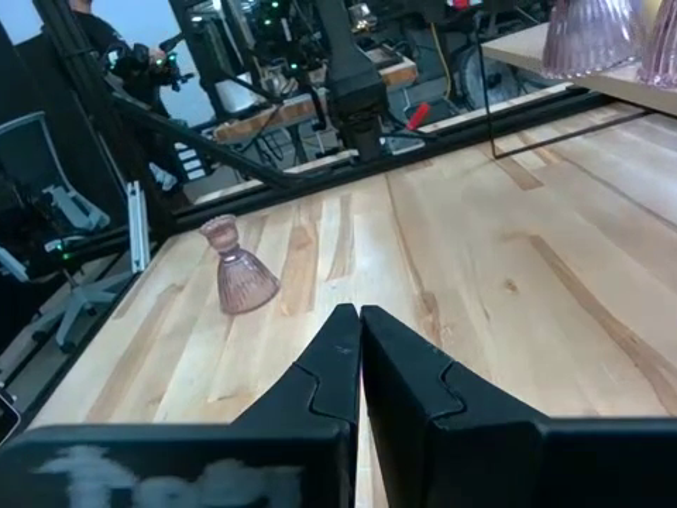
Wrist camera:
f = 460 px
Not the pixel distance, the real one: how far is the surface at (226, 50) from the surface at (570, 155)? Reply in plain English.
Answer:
Straight-line distance, the surface at (226, 50) to the surface at (570, 155): 162.6 cm.
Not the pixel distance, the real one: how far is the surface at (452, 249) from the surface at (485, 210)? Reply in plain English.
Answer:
Straight-line distance, the surface at (452, 249) to the surface at (485, 210): 7.9 cm.
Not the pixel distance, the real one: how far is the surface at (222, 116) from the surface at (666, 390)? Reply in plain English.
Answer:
Straight-line distance, the surface at (222, 116) to the surface at (666, 390): 184.4 cm.
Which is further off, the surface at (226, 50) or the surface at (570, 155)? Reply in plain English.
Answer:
For the surface at (226, 50) versus the surface at (570, 155), the deeper object is the surface at (226, 50).
